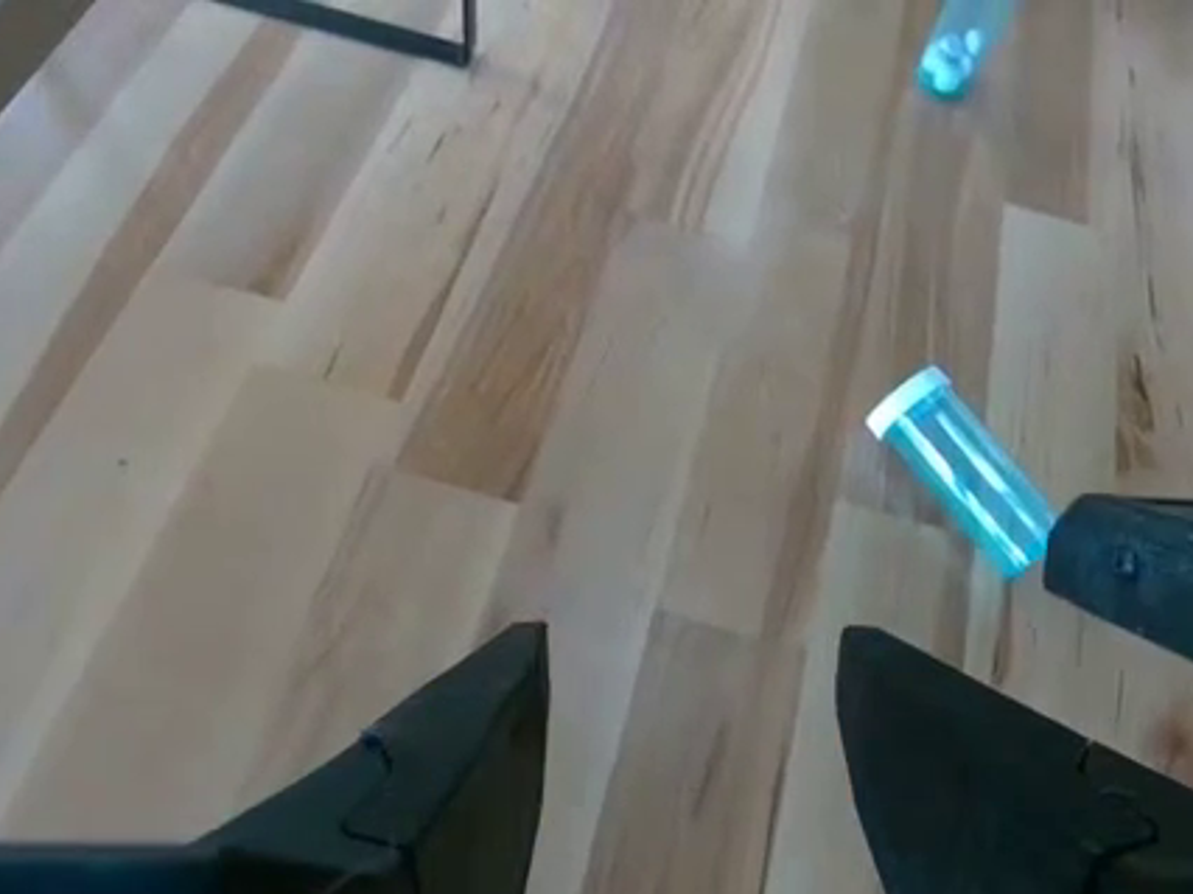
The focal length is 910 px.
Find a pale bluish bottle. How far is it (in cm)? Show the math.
Position in the image: (956, 480)
Opposite edges: (938, 500), (999, 446)
Apparent size = sqrt((999 - 938)**2 + (500 - 446)**2) = 81 px
Real size ~ 2.3 cm
Distance from the camera = focal length * real size / apparent size = 910 * 2.3 / 81 = 25.8 cm
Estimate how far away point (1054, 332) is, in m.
0.311
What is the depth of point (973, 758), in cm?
7.5
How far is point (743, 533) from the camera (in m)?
0.265
